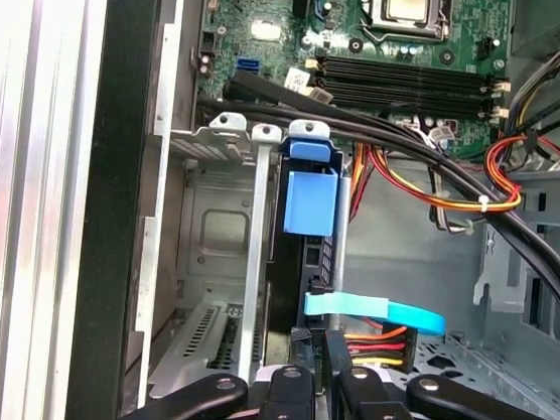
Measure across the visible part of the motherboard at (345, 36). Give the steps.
Physical size ≈ 24.6 cm
Edges: (203, 23), (507, 51)
Apparent size = √((507 - 203)² + (51 - 23)²) = 305 px
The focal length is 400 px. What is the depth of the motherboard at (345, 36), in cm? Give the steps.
Distance from the camera = focal length · physical size / apparent size = 400 · 24.6 / 305 = 32.3 cm
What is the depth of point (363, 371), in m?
0.109
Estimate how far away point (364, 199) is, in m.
0.330
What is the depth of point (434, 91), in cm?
31.4
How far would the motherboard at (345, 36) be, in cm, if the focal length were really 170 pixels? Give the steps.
Distance from the camera = focal length · physical size / apparent size = 170 · 24.6 / 305 = 13.7 cm
